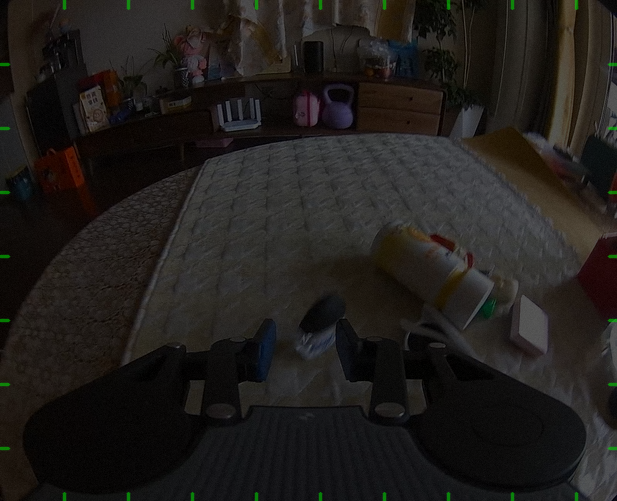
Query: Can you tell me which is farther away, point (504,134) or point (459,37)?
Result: point (459,37)
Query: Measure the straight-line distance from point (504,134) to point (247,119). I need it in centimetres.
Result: 152.5 centimeters
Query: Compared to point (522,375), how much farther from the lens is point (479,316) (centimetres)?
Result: 4.7 centimeters
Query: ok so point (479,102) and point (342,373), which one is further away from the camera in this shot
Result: point (479,102)
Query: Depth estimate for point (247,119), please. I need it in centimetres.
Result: 165.4 centimeters
